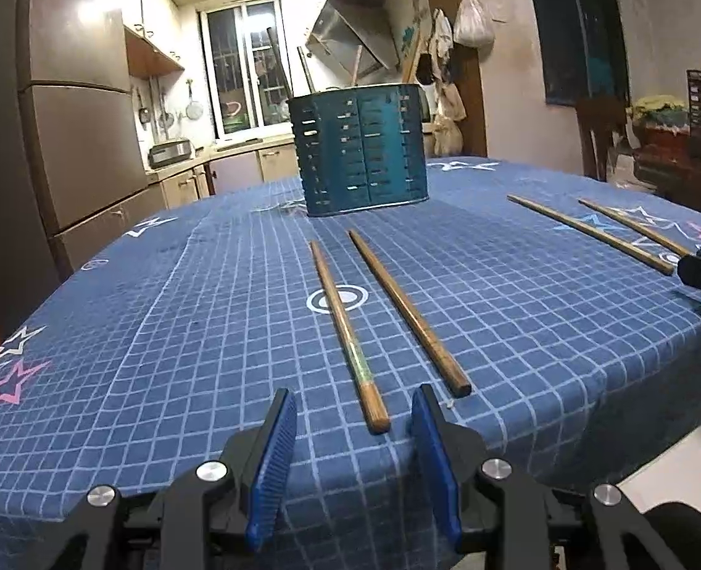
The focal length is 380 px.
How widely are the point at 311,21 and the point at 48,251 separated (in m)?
2.535

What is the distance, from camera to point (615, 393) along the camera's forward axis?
4.77 inches

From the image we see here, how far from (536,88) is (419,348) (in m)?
1.729

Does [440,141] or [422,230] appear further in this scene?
[440,141]

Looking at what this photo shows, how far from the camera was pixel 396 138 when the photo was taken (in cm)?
39.9

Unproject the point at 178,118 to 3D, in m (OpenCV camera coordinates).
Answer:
(-1.540, -1.515, 2.935)

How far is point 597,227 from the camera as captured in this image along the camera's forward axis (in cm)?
28.5

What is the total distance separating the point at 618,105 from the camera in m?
1.475

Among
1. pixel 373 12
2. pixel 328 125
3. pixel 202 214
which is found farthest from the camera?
pixel 373 12

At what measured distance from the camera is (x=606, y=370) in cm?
12.4

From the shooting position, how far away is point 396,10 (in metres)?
1.821

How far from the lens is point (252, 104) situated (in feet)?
10.517

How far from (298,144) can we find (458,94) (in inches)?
51.68

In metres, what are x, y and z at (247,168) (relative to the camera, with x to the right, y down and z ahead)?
(-0.822, -0.938, 2.857)

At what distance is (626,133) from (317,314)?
2167 millimetres

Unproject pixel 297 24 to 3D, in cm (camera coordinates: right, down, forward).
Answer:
(-50.3, -246.0, 293.0)

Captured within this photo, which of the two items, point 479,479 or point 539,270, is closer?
point 479,479

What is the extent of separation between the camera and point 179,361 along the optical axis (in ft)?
0.596

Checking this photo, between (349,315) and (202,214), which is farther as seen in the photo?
(202,214)

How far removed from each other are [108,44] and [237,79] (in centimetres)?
258.4

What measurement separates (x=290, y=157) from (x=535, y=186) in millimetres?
2683

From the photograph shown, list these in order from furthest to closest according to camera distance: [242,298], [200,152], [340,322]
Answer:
1. [200,152]
2. [242,298]
3. [340,322]

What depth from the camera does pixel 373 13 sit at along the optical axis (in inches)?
75.23
